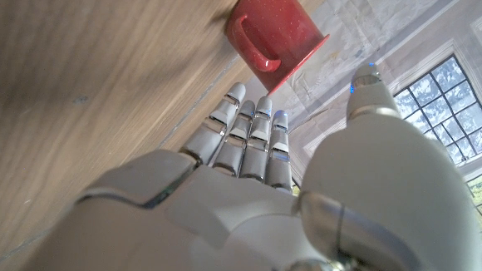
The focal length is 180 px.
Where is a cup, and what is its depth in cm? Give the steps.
Pixel: (274, 35)
Edges: (242, 56), (301, 6)
Size in pixels = √((301 - 242)² + (56 - 6)²) = 77 px
Real size ≈ 7.3 cm
Depth = focal length · real size / size in pixels = 180 · 7.3 / 77 = 17.1 cm
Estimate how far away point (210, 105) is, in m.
0.43
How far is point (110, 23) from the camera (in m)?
0.10
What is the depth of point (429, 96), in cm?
47.9
